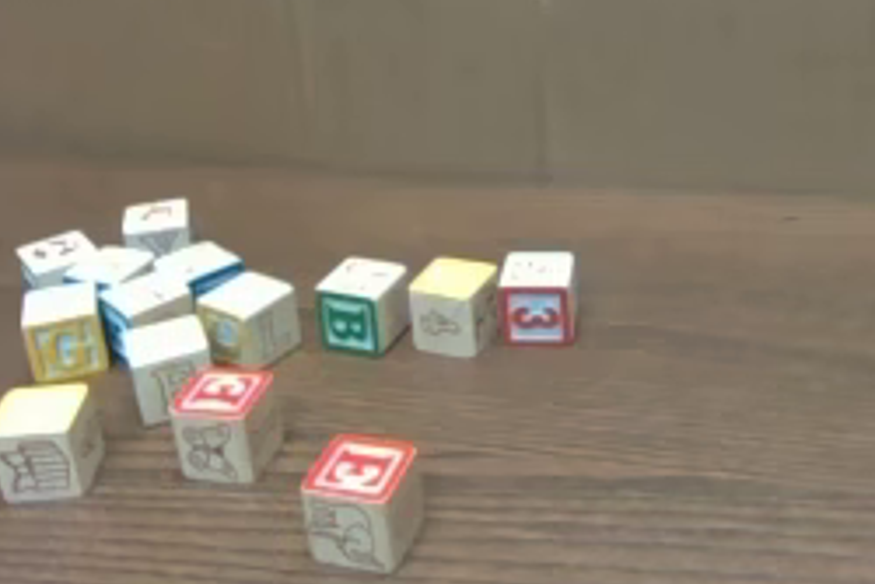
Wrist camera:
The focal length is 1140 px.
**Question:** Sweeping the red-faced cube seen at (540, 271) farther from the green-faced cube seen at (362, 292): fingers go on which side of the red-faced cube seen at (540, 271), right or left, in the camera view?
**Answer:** Left.

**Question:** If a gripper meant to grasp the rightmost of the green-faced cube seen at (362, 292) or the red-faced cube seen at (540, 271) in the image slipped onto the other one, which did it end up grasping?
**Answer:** The green-faced cube.

